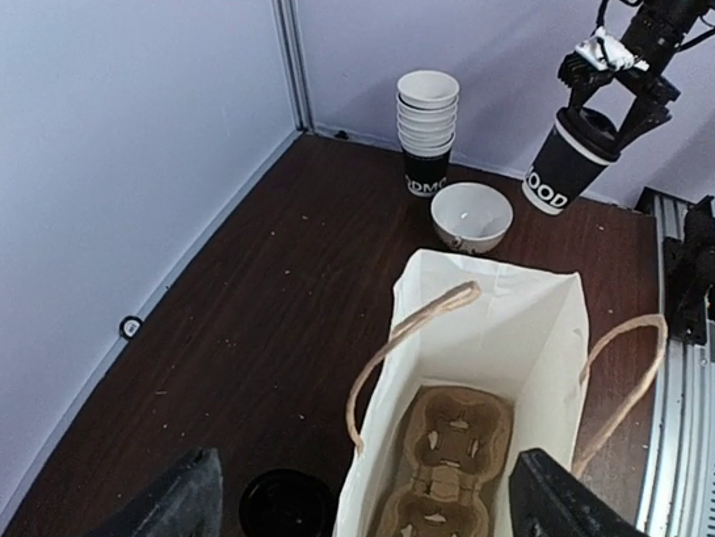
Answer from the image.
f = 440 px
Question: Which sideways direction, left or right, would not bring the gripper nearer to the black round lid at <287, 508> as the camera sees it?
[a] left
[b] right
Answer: b

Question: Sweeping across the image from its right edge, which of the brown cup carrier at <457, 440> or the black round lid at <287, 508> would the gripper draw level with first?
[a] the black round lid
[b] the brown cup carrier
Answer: b

